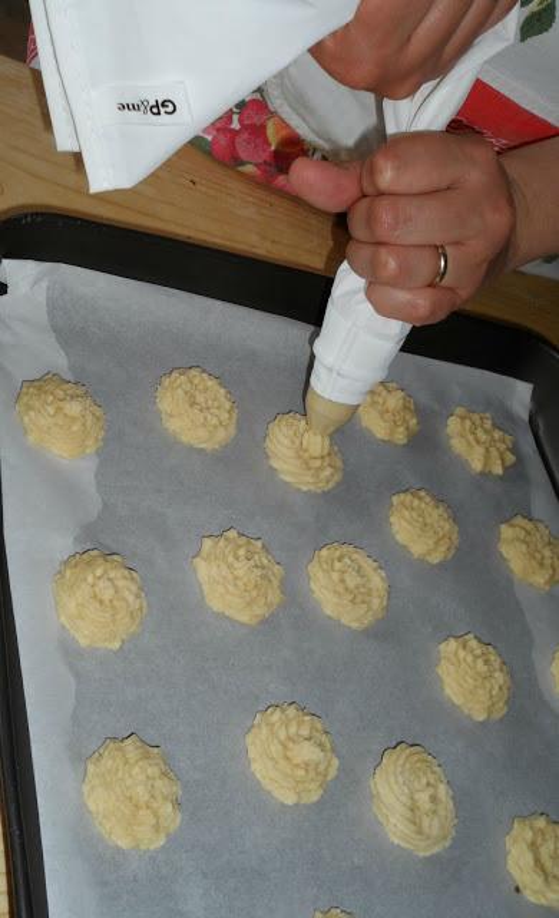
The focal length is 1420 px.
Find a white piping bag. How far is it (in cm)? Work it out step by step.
Pixel: (349, 304)
Edge pixels: (317, 431), (515, 9)
Span in pixels = √((515 - 317)² + (431 - 9)²) = 466 px
True span ≈ 21.7 cm
Depth = focal length × true span / span in pixels = 1420 × 21.7 / 466 = 66.1 cm
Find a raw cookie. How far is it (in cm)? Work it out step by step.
Pixel: (132, 793)
Edge pixels: (111, 739), (155, 846)
Span in pixels = √((155 - 111)² + (846 - 739)²) = 116 px
True span ≈ 5.3 cm
Depth = focal length × true span / span in pixels = 1420 × 5.3 / 116 = 64.9 cm
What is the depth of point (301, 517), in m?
0.787
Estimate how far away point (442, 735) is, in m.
0.758
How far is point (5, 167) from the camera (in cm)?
81.8
